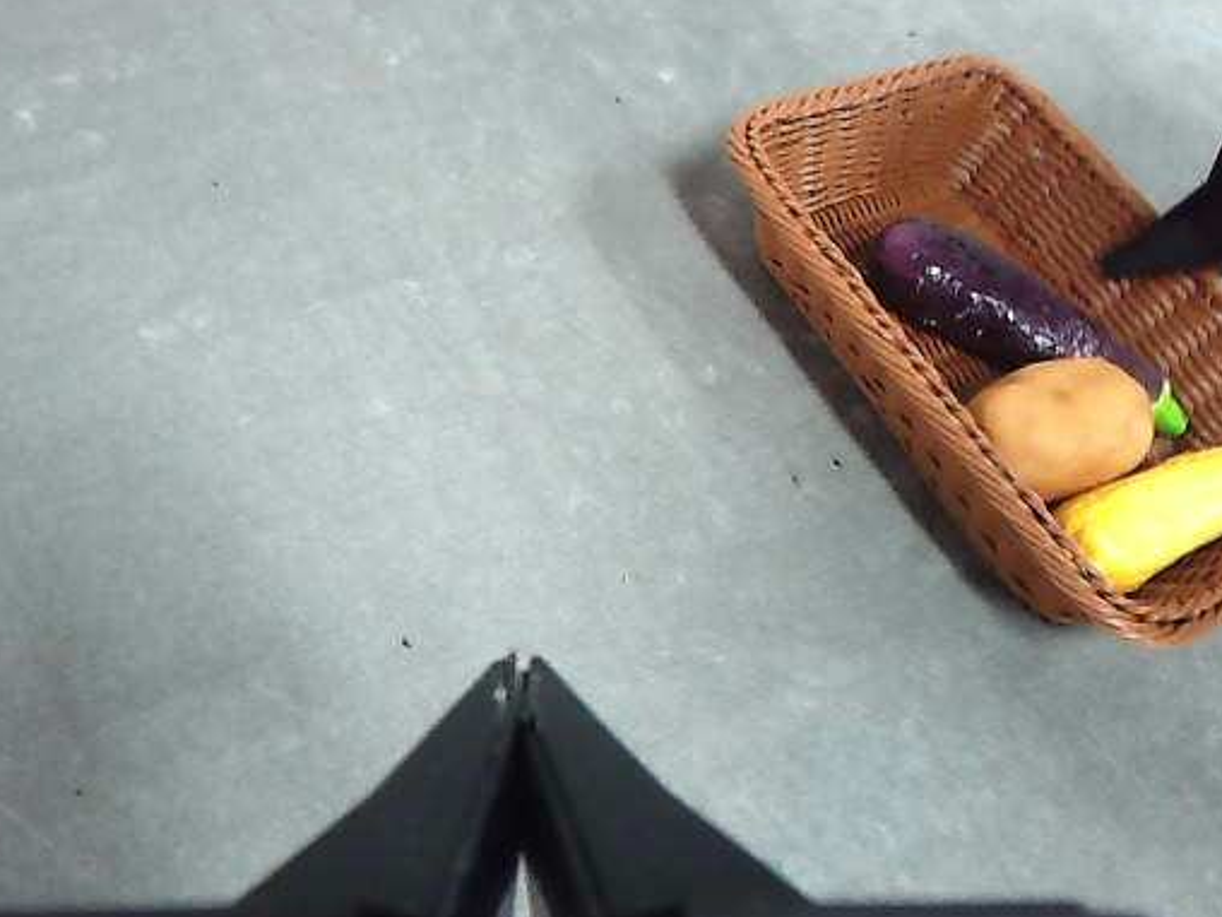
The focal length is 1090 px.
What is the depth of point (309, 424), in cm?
44.6
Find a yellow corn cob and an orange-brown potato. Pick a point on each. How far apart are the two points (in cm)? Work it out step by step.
Yellow corn cob: pixel (1163, 516), depth ≈ 42.8 cm
Orange-brown potato: pixel (1062, 424), depth ≈ 43.8 cm
Offset in the image plane ≈ 5.0 cm
Depth offset = 43.8 - 42.8 = 1.0 cm
Total distance = √(offset in the image plane² + depth offset²) = √(5.0² + 1.0²) = 5.1 cm
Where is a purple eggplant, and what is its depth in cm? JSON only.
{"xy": [982, 292], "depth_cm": 49.6}
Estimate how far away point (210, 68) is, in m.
0.547
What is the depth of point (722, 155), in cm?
58.8
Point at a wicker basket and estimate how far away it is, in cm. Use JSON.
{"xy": [862, 352], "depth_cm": 47.6}
